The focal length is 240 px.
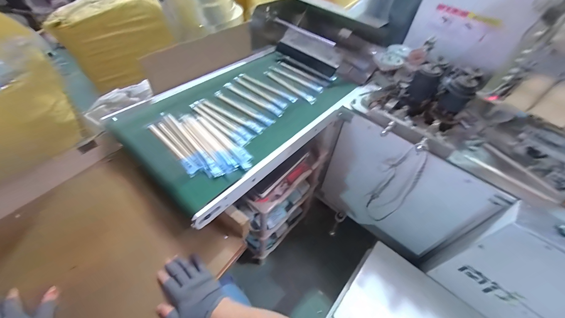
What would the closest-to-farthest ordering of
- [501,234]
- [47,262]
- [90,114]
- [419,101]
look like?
[47,262] → [501,234] → [419,101] → [90,114]

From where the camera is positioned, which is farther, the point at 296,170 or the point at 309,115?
the point at 296,170

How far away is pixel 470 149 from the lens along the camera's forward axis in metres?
0.683

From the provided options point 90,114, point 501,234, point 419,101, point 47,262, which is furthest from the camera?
point 90,114

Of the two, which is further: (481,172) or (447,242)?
(447,242)

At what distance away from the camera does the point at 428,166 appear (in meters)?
0.655

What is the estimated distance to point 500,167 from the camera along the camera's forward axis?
660 millimetres

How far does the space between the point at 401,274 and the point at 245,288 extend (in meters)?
0.550

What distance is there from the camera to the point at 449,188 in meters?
0.659

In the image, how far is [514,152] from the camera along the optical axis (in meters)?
0.679

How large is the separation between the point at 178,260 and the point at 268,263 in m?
0.630

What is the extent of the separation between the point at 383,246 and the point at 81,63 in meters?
1.374

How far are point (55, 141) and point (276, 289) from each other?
0.850 m

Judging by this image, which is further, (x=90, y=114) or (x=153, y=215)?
(x=90, y=114)

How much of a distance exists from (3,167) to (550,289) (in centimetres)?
128.3

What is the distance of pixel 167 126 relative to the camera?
641mm

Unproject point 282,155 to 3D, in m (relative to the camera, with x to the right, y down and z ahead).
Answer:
(0.001, -0.008, 0.633)

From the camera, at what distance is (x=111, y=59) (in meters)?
1.028

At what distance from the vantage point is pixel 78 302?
18.99 inches

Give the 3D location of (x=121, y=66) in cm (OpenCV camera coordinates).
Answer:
(-71.3, -40.9, 106.2)

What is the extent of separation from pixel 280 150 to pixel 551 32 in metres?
0.671

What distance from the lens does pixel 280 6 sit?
926 mm

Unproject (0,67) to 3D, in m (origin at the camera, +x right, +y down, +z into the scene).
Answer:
(-0.576, -0.186, 0.488)
